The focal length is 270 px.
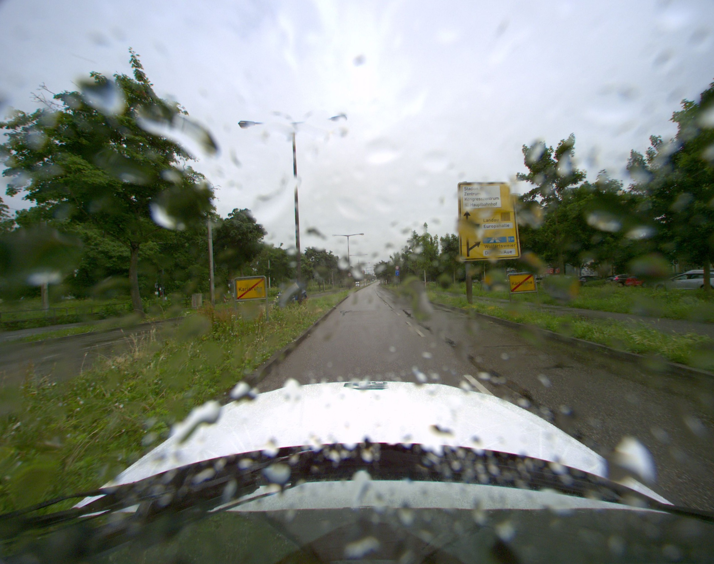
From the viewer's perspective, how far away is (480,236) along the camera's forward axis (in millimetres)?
14428

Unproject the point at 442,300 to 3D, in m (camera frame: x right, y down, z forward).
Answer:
(5.50, 1.37, 18.24)

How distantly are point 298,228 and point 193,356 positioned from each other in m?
10.1

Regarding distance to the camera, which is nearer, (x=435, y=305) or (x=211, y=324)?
(x=211, y=324)

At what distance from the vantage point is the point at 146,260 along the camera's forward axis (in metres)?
33.0

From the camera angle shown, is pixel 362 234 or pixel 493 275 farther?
pixel 362 234

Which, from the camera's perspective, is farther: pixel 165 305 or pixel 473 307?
pixel 165 305

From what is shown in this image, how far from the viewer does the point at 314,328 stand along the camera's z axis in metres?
9.02

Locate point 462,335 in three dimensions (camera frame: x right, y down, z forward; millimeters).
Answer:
(2838, 1537, 7555)

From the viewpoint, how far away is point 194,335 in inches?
246

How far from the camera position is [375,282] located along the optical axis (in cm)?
4711

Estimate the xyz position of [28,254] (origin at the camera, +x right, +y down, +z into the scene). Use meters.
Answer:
(-36.17, -2.81, 28.99)

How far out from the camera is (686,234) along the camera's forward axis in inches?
556

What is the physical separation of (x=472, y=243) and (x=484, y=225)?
116cm

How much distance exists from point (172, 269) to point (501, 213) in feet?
136

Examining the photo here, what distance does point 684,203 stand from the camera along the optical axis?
14200 millimetres

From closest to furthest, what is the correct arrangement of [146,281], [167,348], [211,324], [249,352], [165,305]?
[249,352]
[167,348]
[211,324]
[165,305]
[146,281]

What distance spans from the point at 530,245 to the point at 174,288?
140 feet

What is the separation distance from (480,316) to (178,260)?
50685 mm

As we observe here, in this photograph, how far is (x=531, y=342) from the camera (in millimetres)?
6520

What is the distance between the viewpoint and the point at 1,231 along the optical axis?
23033 millimetres

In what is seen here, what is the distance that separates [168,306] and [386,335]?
21664mm

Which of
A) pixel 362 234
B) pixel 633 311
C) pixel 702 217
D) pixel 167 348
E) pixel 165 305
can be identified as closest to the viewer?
pixel 167 348
